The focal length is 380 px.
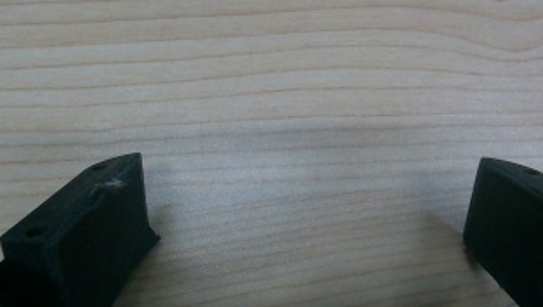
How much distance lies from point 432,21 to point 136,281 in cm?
13.0

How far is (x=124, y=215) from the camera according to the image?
7.8 cm

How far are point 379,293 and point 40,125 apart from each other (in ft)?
0.366

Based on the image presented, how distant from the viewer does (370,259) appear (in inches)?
3.87

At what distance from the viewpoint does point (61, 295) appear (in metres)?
0.061

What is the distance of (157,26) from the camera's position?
0.447ft

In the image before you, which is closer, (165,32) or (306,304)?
(306,304)

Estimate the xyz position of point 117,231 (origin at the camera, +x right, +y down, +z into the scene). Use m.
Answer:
(-0.031, 0.016, 0.075)

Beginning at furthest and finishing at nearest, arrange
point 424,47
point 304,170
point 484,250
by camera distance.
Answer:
point 424,47 → point 304,170 → point 484,250

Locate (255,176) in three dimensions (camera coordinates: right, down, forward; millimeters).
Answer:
(-5, 7, 110)

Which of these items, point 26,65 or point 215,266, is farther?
point 26,65

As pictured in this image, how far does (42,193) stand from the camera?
0.353ft

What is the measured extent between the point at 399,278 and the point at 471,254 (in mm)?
21

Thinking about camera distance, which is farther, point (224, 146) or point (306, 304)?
point (224, 146)

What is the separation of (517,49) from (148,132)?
0.128 m

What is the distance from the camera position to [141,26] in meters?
0.136

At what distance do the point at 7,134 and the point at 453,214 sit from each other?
0.135 metres

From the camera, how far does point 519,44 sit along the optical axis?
0.434 feet

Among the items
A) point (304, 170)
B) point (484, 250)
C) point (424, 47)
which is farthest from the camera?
point (424, 47)

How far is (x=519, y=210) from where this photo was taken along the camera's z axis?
7.1cm

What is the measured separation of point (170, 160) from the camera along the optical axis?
112 millimetres

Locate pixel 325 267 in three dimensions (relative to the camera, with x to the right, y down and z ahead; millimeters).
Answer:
(14, 30, 97)

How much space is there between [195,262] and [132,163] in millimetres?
32
